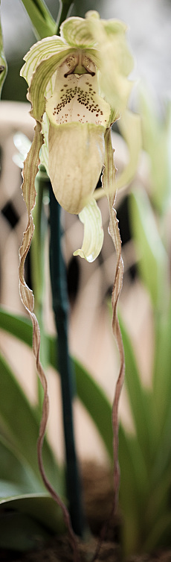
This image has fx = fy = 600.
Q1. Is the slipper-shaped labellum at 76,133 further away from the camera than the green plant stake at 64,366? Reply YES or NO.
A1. NO.

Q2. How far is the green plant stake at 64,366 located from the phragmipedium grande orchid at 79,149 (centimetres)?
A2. Around 20 centimetres.

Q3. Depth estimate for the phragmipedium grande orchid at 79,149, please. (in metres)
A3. Around 0.40 metres.

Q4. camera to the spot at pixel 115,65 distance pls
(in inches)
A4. Around 14 inches.

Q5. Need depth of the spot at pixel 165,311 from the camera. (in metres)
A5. Around 0.68 metres.

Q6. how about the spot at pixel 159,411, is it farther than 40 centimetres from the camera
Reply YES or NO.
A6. YES.

